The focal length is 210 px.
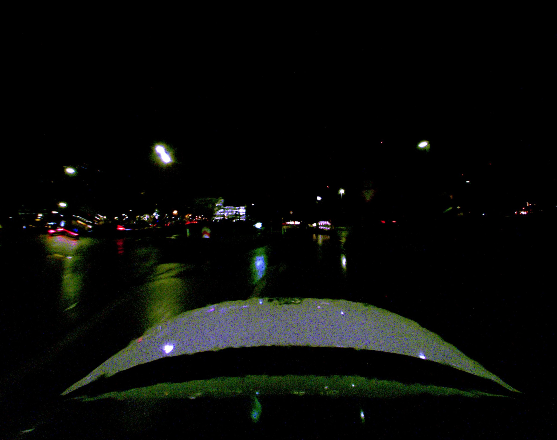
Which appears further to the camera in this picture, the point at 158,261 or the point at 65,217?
the point at 65,217

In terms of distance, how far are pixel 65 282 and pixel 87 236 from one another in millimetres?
39778

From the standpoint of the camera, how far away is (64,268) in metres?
7.17

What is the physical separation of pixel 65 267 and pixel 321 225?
26148mm

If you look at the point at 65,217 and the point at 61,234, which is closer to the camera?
the point at 61,234

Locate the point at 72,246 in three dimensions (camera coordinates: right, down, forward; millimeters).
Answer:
(-33686, 4459, 33489)

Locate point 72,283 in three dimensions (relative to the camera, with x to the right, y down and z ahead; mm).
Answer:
(-5390, 1632, 5364)

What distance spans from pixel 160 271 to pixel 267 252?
14.9 ft

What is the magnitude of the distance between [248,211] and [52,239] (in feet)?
90.8

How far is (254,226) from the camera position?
33374 mm

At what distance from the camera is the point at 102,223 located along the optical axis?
36.1m

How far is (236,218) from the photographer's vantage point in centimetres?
3366

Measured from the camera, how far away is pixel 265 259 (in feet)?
26.4

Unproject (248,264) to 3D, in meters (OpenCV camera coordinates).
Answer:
(-1.16, 1.54, 7.10)

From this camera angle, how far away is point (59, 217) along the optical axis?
107ft

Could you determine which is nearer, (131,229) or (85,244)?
(131,229)

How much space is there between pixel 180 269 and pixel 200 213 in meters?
6.66

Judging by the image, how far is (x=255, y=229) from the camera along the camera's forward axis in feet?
93.7

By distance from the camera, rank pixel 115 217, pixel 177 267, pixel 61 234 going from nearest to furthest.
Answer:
1. pixel 177 267
2. pixel 61 234
3. pixel 115 217

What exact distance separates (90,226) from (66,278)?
3939cm

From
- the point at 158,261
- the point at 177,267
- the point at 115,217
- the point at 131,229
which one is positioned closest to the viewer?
the point at 177,267

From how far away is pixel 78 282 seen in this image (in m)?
5.41

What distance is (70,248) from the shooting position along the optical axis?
33248 mm
